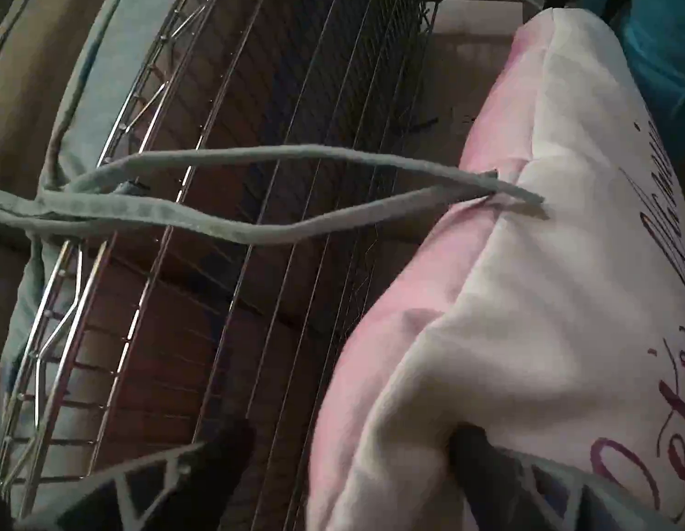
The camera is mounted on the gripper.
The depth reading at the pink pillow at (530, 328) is 0.129 metres.
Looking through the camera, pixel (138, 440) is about 0.267 metres away.
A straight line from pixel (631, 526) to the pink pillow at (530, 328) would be 0.067 metres long.
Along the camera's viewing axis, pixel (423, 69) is 0.854 metres out.
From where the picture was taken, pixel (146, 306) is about 0.259 metres away.
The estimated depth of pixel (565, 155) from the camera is 0.174 metres.
